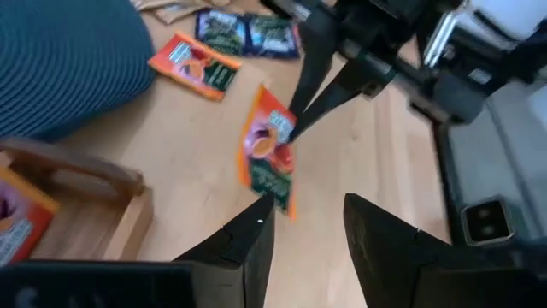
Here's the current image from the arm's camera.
Input: Estimate depth: point 146,20. Report lengths in inches. Format: JSON
Output: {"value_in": 11.8}
Input: Can you estimate how far point 452,268 is from point 218,77, in inches? Format: JSON
Output: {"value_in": 10.9}
Input: For this image, determine the depth of point 452,268. Report lengths in inches. Format: JSON
Output: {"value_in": 2.1}
Input: Find the distance between point 167,219 and the camera. Report lengths in inches. Format: JSON
Output: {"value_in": 8.1}
Input: How far into the scene is point 502,234, counting from the camera, in inches? Format: JSON
Output: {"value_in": 10.0}
Input: distance camera point 218,77
Report lengths in inches. Format: JSON
Output: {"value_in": 11.5}
Input: farther from camera: point 164,249 than point 149,146? Format: JSON
Output: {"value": false}
Input: Kindly provide the distance between point 502,234 and point 146,20. Report lengths in inches. Format: JSON
Output: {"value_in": 16.4}
